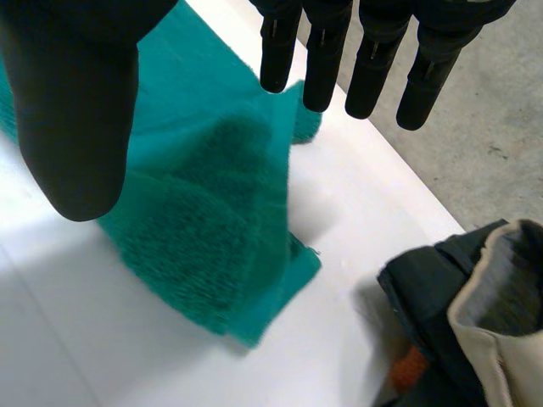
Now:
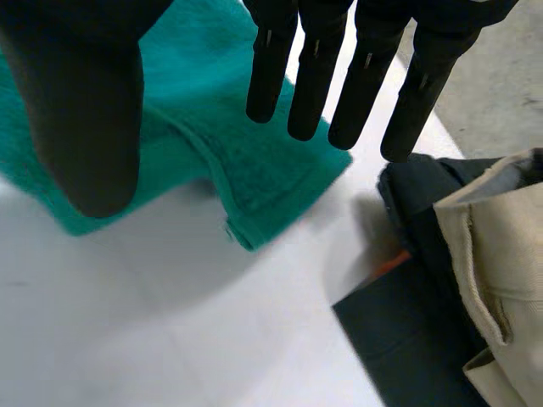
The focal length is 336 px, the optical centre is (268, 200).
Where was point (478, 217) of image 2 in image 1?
[509, 356]
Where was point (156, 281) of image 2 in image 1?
out of view
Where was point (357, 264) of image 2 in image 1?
[371, 370]
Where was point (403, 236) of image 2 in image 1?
[416, 341]
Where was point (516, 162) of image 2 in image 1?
[506, 234]
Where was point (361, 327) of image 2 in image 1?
out of view
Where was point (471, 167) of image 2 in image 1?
[465, 245]
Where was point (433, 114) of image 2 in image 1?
[407, 165]
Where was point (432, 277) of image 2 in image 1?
[455, 389]
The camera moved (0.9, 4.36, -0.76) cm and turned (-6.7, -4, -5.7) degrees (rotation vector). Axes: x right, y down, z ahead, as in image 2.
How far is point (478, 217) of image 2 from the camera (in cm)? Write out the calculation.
Match in image 1: (509, 356)
Lens distortion: small
Without the rotation = (509, 356) rotated by (6.7, 4, 5.7) degrees = (518, 341)
Disparity in y = 341 - 217 = 124 px
Pixels from centre = 341 - 200 = 141 px
Depth = (focal length * move down - pixels from centre * move ahead) / disparity = (336 * 4.36 - 141 * (-0.76)) / 124 = (1464.96 - (-107.16)) / 124 = 1572.12 / 124 = 12.7 cm
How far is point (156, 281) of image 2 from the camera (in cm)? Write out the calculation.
Match in image 1: out of view, so can't triangulate
Depth by eye ≈ 14.2 cm
